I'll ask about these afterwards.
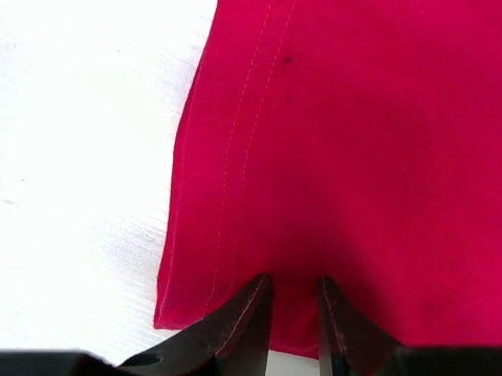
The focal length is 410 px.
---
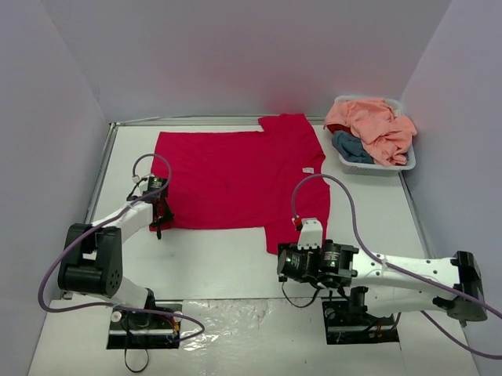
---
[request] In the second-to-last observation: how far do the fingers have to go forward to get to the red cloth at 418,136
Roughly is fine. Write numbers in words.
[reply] Three centimetres.
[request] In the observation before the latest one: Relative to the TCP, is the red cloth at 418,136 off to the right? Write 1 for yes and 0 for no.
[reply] 1
